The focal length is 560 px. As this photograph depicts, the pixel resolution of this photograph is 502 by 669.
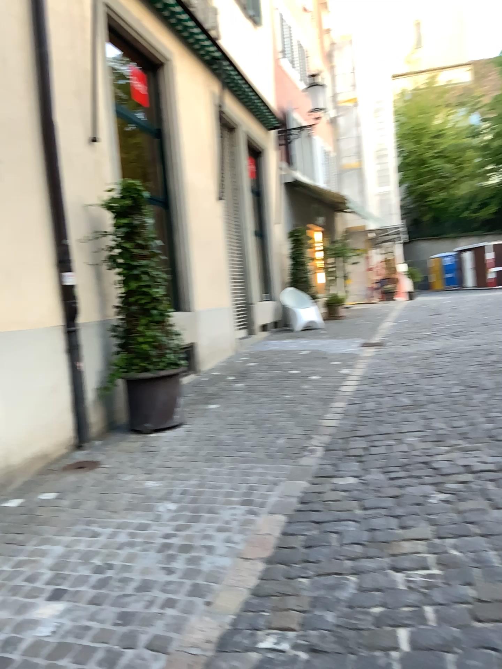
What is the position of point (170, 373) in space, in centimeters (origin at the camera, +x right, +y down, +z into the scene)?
(-68, 40, 476)

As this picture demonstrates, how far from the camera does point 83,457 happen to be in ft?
13.8

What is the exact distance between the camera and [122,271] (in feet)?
15.8

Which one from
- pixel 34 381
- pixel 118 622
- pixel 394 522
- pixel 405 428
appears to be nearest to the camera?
pixel 118 622

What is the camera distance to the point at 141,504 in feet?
10.9

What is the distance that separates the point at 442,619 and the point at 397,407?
2861 mm

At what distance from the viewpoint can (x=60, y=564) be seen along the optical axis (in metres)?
2.73

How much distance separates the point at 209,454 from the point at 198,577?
1599mm

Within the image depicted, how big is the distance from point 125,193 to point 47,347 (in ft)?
5.09

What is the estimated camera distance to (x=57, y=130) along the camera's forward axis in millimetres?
4258

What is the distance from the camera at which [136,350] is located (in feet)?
15.8

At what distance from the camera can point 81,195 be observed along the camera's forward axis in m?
4.68

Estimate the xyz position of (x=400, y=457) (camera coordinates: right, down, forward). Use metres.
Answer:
(0.99, 0.85, 3.66)

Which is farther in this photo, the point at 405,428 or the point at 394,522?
the point at 405,428

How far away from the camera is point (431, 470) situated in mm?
3369

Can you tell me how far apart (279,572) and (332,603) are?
348 millimetres

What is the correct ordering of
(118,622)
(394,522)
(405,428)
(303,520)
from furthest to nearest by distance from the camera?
(405,428) → (303,520) → (394,522) → (118,622)

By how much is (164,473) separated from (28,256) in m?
1.81

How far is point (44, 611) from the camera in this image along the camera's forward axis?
2357 mm

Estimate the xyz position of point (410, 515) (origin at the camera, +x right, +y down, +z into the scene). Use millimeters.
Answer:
(817, 955, 2840)

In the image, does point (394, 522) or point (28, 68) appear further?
point (28, 68)

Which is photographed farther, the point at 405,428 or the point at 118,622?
the point at 405,428

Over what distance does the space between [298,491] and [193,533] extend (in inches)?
28.5
